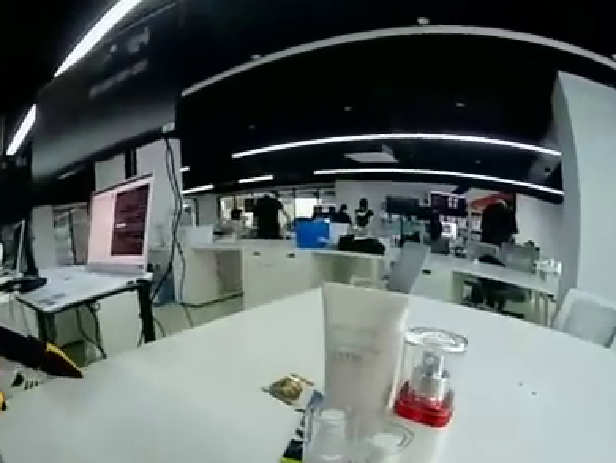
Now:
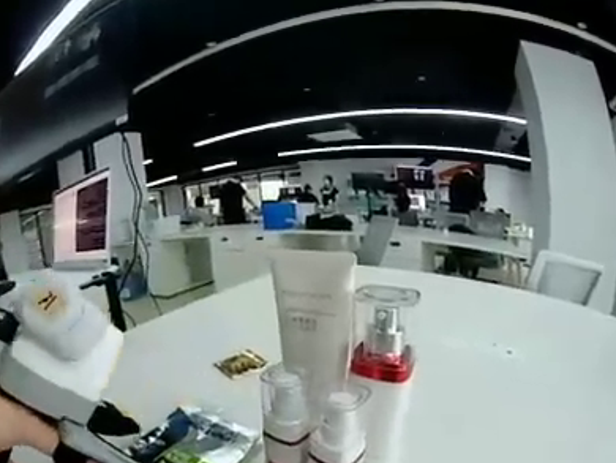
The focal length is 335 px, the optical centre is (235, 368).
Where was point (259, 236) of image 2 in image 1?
[291, 253]
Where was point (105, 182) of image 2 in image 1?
[146, 188]
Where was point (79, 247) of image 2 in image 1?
[115, 250]
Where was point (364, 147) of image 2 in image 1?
[399, 171]
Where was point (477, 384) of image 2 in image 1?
[502, 425]
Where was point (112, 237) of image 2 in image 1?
[149, 244]
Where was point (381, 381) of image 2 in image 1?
[422, 424]
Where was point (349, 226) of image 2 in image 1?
[382, 251]
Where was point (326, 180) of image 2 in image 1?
[361, 202]
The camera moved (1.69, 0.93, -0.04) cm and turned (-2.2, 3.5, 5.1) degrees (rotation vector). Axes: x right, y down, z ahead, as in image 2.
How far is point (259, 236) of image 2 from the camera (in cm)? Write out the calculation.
In image 1: (291, 253)
Lens distortion: too large to triangulate
Estimated depth ≈ 267.9 cm
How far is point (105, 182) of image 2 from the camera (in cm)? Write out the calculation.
In image 1: (146, 188)
Lens distortion: too large to triangulate
Estimated depth ≈ 63.3 cm
